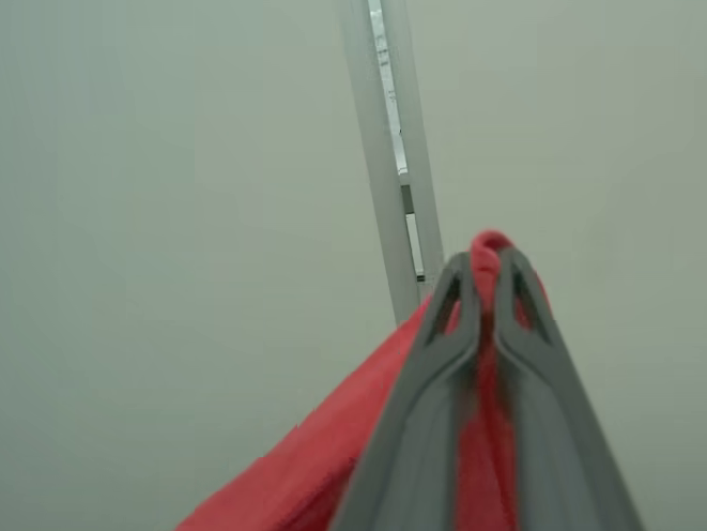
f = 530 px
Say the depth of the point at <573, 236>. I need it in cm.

58.1 cm

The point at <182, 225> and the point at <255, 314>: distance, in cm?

16.3 cm

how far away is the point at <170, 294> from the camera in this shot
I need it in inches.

33.7 in

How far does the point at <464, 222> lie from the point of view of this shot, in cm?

63.7 cm

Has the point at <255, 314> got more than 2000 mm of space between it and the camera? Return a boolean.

false

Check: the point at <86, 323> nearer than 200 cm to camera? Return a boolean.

true

